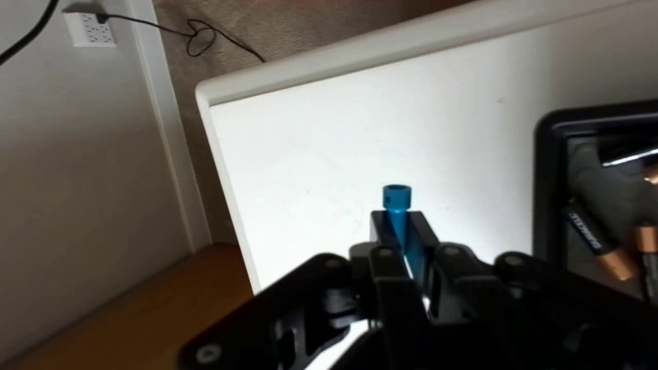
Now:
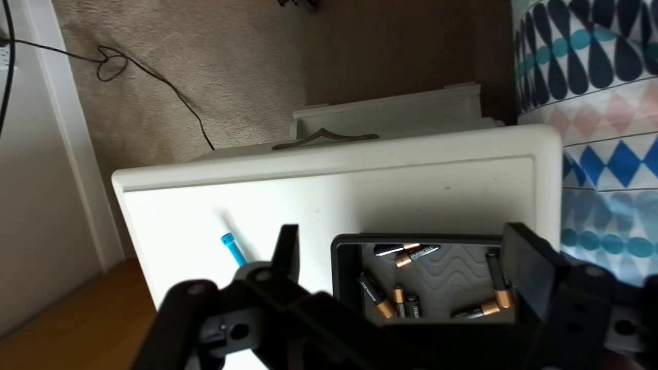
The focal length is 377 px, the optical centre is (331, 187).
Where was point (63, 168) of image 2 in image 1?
[156, 146]
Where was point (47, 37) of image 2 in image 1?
[141, 13]
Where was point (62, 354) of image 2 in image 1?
[151, 330]
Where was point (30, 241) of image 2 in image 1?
[125, 217]
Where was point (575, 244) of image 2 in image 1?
out of view
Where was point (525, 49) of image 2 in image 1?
out of view
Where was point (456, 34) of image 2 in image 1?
out of view
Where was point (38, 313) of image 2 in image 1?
[132, 289]
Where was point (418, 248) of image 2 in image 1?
out of view
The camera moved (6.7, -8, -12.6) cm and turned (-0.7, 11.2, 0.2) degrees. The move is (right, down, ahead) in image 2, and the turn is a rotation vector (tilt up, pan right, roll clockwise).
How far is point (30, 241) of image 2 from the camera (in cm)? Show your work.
In image 1: (125, 217)
Lens distortion: small
Corrected for the turn = (125, 217) rotated by (0.7, -11.2, -0.2) degrees = (17, 217)
Shift in y = 217 - 241 = -24 px
Pixels from centre = 217 - 187 = 30 px
Depth = (focal length * move down - pixels from centre * move ahead) / shift = (377 * (-8) - 30 * (-12.6)) / (-24) = (-3016 - (-378)) / (-24) = -2638 / (-24) = 109.9 cm
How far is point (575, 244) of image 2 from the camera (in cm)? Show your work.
In image 1: out of view, so can't triangulate
Depth ~ 35.5 cm
